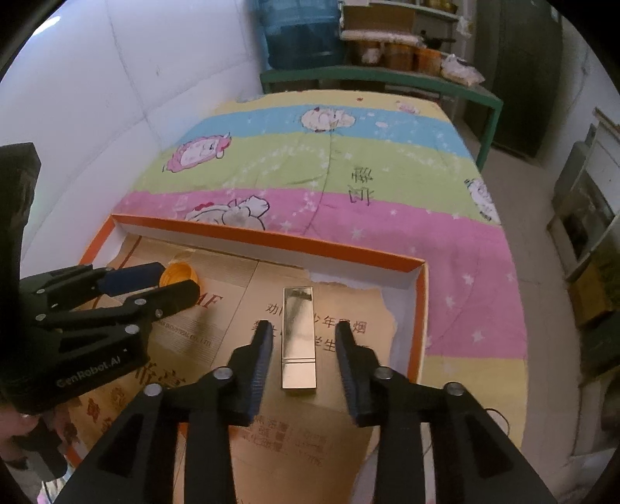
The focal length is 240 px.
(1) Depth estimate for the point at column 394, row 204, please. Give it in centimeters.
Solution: I'd estimate 19.8 centimeters.
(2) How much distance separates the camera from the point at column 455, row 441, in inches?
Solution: It's 1.7 inches away.
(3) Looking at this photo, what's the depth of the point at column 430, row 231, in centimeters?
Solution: Estimated at 17.9 centimeters.
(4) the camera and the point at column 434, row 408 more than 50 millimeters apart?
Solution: Yes.
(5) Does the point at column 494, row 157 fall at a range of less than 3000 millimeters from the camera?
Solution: Yes.
